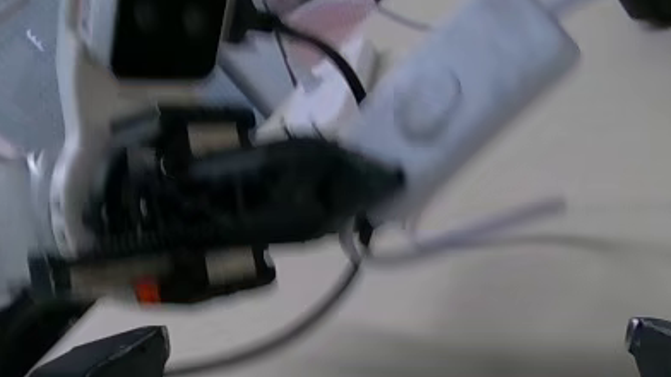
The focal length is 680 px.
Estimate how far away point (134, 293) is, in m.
0.215
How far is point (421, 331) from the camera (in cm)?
33.2
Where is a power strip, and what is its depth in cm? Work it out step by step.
Location: (493, 57)
Edges: (382, 160), (546, 8)
Size in pixels = sqrt((546 - 382)^2 + (160 - 8)^2) = 224 px
Actual size ≈ 4.8 cm
Depth = focal length * actual size / size in pixels = 680 * 4.8 / 224 = 14.6 cm
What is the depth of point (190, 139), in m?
0.203
